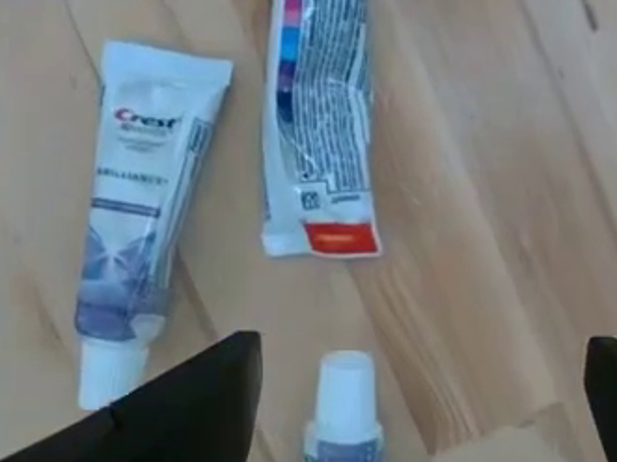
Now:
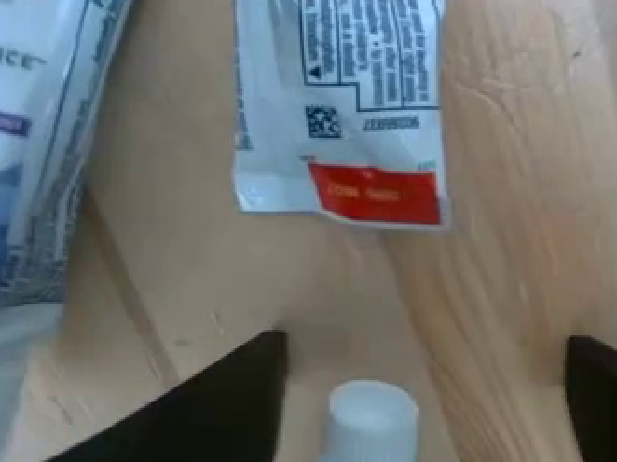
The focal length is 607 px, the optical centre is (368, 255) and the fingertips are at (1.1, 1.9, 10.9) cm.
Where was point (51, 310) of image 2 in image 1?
[160, 319]
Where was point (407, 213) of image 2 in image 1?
[358, 247]
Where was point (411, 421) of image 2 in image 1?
[370, 367]
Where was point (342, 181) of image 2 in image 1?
[321, 232]
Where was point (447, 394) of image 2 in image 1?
[395, 362]
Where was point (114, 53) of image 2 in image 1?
[197, 175]
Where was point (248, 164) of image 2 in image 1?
[270, 229]
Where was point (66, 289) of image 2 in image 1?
[168, 309]
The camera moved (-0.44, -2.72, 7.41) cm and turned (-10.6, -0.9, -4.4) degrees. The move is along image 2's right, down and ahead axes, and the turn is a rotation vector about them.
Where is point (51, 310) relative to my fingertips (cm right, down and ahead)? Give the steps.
Same point in image 1: (160, 319)
Lens distortion: small
With the camera's turn undone = (160, 319) rotated by (10.6, 0.9, 4.4) degrees = (171, 191)
Parallax in x = 171 − 51 = 120 px
Pixels from centre = 171 − 368 = -197 px
Depth = (focal length × move right − pixels from centre × move ahead) / parallax = (607 × (-0.44) − (-197) × 7.41) / 120 = (-267.08 − (-1459.77)) / 120 = 1192.69 / 120 = 9.9 cm
Right of the camera = (x − centre x) × depth / focal length = (51 − 368) × 9.9 / 607 = -5.2 cm
Down from the camera = (y − centre y) × depth / focal length = (310 − 255) × 9.9 / 607 = 0.9 cm
From the fingertips = (right, down, depth) − fingertips = (-5.2, 0.9, 9.9) − (1.1, 1.9, 10.9) = (-6.3, -1.0, -1.0) cm
Between the fingers? no
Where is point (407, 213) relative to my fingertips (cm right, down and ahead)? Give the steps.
Same point in image 1: (358, 247)
Lens distortion: small
With the camera's turn undone = (358, 247) rotated by (10.6, 0.9, 4.4) degrees = (372, 133)
Parallax in y = 133 − 213 = -80 px
Pixels from centre = 133 − 255 = -122 px
Depth = (focal length × move down − pixels from centre × move ahead) / parallax = (607 × (-2.72) − (-122) × 7.41) / (-80) = (-1651.04 − (-904.02)) / (-80) = -747.02 / (-80) = 9.3 cm
Right of the camera = (x − centre x) × depth / focal length = (407 − 368) × 9.3 / 607 = 0.6 cm
Down from the camera = (y − centre y) × depth / focal length = (213 − 255) × 9.3 / 607 = -0.6 cm
From the fingertips = (right, down, depth) − fingertips = (0.6, -0.6, 9.3) − (1.1, 1.9, 10.9) = (-0.5, -2.5, -1.6) cm
Between the fingers? no
